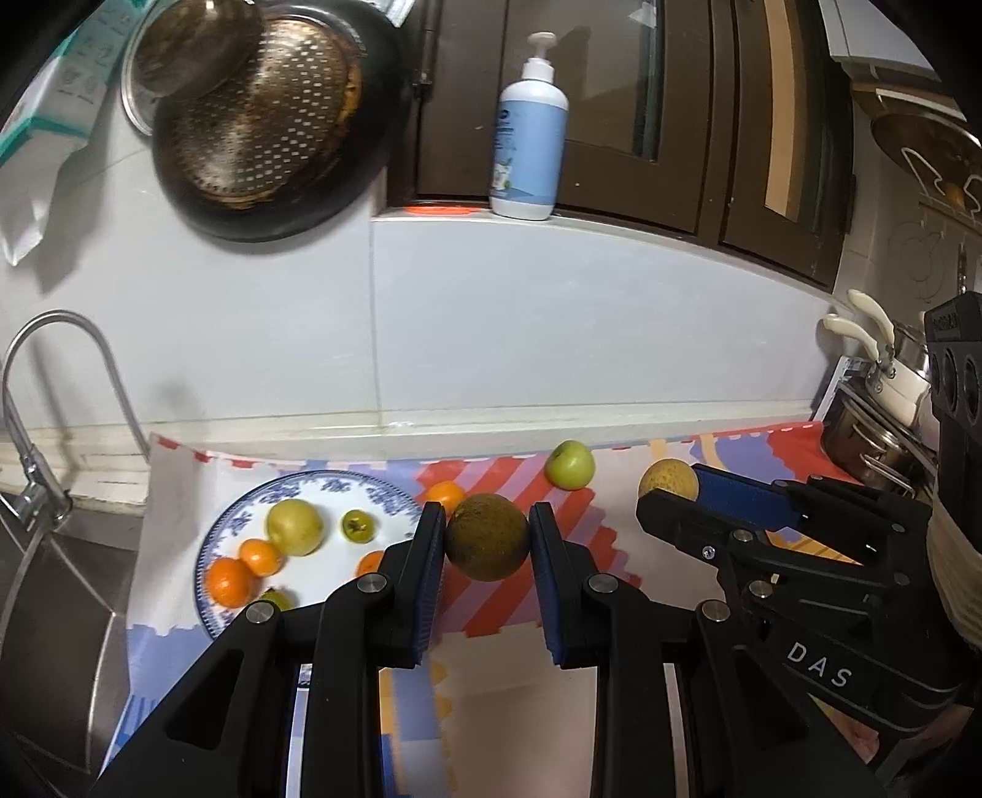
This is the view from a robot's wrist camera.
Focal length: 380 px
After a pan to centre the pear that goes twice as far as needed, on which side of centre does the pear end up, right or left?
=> left
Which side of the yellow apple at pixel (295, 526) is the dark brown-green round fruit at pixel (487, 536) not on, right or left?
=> left
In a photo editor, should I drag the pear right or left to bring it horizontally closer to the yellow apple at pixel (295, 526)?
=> left
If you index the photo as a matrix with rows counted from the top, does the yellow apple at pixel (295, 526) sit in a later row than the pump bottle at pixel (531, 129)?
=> yes
